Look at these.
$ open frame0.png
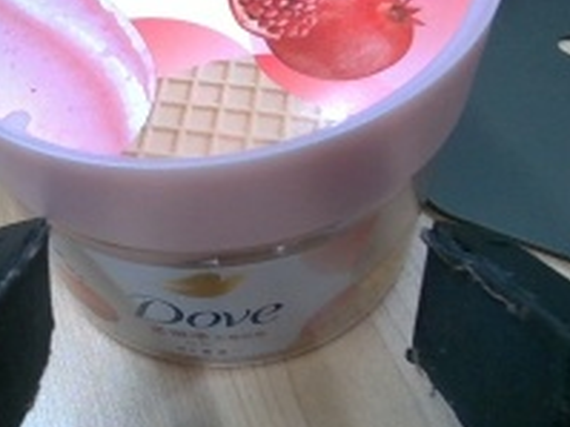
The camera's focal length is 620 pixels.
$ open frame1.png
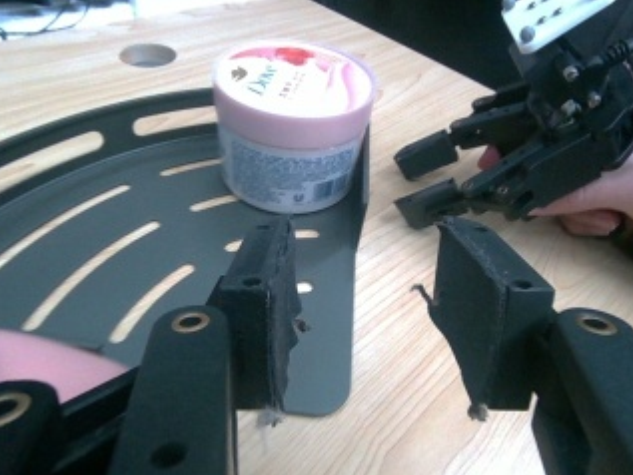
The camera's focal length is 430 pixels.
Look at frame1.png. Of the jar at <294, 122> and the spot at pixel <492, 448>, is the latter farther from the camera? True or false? false
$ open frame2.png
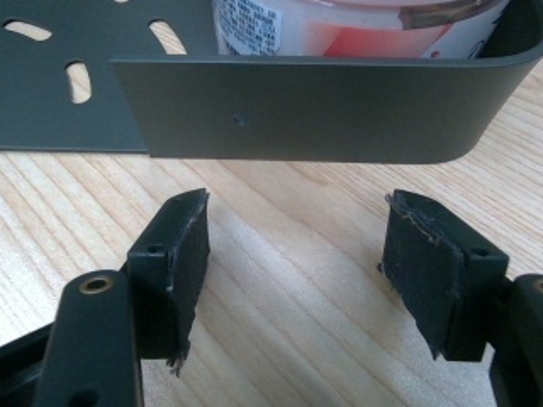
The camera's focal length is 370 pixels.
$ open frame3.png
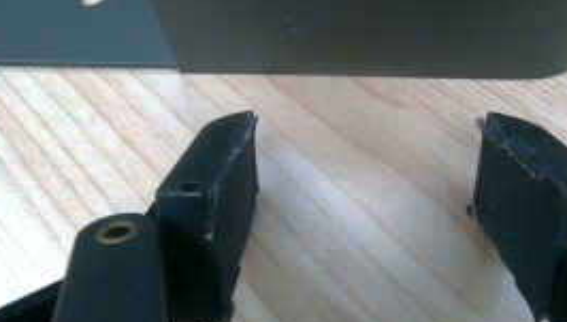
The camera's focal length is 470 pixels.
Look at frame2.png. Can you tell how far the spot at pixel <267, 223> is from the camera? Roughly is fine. The camera is 115 millimeters from the spot at pixel <267, 223>.
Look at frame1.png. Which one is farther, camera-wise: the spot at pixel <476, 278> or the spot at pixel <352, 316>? The spot at pixel <352, 316> is the farther one.
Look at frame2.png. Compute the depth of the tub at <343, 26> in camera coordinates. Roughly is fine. Its depth is about 88 millimeters.
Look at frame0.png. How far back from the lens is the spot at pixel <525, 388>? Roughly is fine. 77 millimeters, roughly.
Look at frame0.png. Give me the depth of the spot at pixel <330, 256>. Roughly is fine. Close to 105 millimeters.
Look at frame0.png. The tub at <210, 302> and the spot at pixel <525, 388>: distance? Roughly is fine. I get 50 millimeters.
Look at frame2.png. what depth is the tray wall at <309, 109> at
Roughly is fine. Looks like 106 millimeters.
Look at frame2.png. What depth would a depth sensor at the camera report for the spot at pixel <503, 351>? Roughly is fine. 62 millimeters.
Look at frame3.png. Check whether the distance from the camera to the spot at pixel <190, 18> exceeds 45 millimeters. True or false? true
